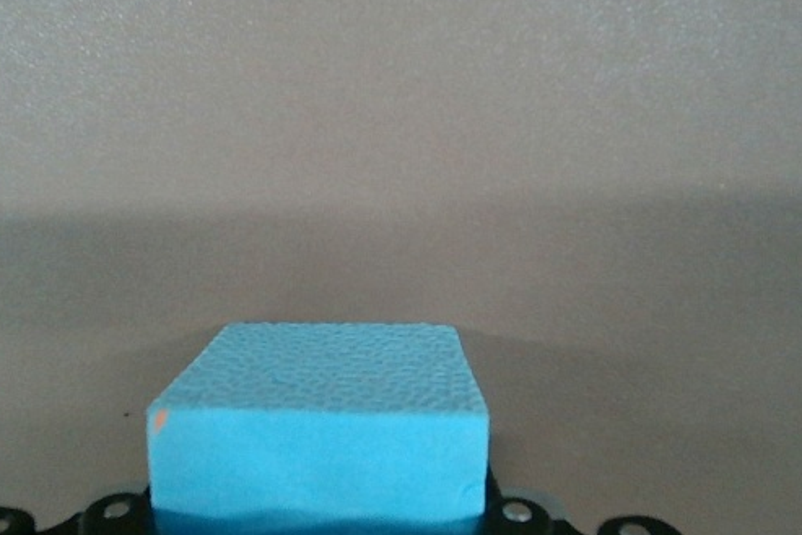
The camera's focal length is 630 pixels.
Along the camera's viewing axis, the cyan block is 0.107 m out.
The width across the cyan block works out to 0.058 m.
